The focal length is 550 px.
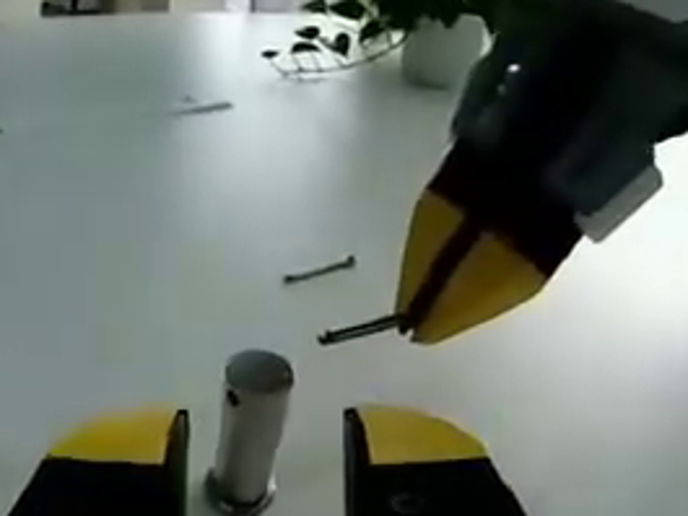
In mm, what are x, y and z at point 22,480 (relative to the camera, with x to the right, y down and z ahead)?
(-109, 85, 161)

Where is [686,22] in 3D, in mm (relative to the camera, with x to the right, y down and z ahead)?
(97, -58, 120)

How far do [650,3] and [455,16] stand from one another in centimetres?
67.1

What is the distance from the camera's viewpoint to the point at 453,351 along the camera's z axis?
287mm

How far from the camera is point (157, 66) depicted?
0.67 meters

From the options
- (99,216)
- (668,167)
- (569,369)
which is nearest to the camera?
(569,369)

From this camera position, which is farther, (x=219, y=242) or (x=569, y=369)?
(x=219, y=242)

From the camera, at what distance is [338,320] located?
0.29 m

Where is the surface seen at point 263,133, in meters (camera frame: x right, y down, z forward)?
(-0.076, -0.119, 0.513)

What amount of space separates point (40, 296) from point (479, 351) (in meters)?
0.23

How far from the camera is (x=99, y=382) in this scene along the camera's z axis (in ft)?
0.70

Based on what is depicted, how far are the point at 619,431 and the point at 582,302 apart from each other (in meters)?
0.12

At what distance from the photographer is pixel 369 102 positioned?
69.0 centimetres

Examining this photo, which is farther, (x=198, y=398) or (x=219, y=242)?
(x=219, y=242)

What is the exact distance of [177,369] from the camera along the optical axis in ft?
0.76

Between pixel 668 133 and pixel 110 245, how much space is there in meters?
0.28

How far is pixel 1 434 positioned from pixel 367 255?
0.791ft

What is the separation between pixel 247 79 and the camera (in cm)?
67.6

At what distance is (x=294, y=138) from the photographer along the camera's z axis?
51.7 cm

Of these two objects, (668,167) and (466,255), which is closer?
(466,255)

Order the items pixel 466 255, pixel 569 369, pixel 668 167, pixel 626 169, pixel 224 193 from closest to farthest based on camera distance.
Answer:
pixel 626 169 < pixel 466 255 < pixel 569 369 < pixel 224 193 < pixel 668 167

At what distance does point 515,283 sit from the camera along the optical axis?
0.17 meters

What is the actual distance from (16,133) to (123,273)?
229mm
